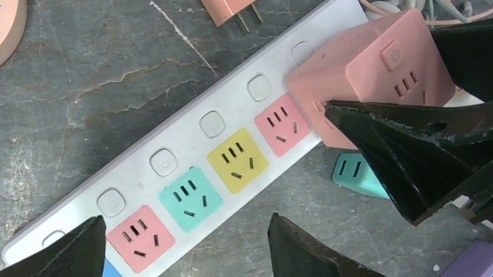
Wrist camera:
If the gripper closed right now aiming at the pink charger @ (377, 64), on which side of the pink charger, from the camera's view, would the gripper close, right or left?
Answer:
Left
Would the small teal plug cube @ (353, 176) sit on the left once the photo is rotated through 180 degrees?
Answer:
Yes
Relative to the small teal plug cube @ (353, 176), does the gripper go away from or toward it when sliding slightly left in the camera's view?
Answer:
Away from
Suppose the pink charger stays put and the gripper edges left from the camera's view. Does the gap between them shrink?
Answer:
No
